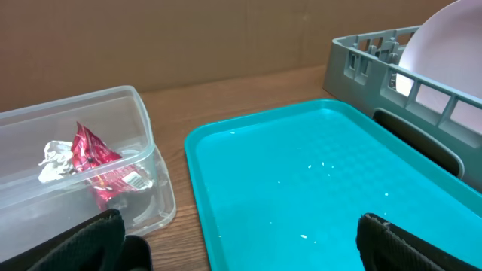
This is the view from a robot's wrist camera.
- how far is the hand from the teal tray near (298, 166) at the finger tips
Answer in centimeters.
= 26.4
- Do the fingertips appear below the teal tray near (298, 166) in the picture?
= yes
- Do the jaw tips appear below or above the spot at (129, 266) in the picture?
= above
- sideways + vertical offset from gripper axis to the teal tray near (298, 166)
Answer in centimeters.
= 8.0 right; 11.8 down
